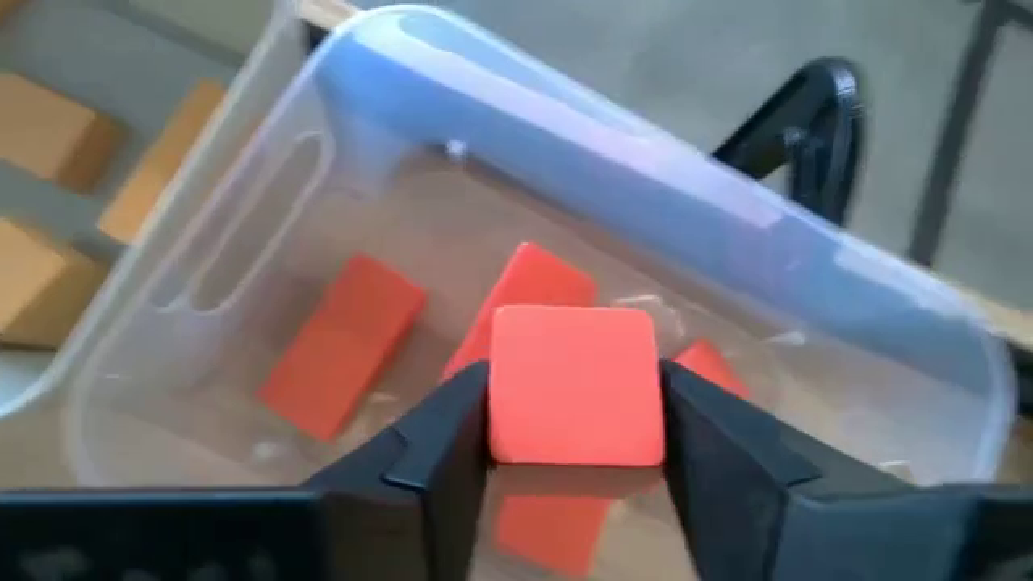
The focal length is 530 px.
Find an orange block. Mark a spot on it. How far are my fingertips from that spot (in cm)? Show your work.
Where the fingertips would meet: pixel (577, 381), depth ≈ 10.9 cm
Orange block: pixel (342, 347), depth ≈ 17.7 cm
Ahead = object depth − fingertip depth = 17.7 − 10.9 = 6.8 cm
Right of the fingertips ≈ -7.3 cm
Down from the fingertips ≈ 0.0 cm
Straight-line distance = √(ahead² + right² + down²) = √(6.8² + (-7.3)² + 0.0²) = 10.0 cm
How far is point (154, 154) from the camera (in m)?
0.172
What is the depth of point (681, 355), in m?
0.196
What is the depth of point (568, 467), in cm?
8.7
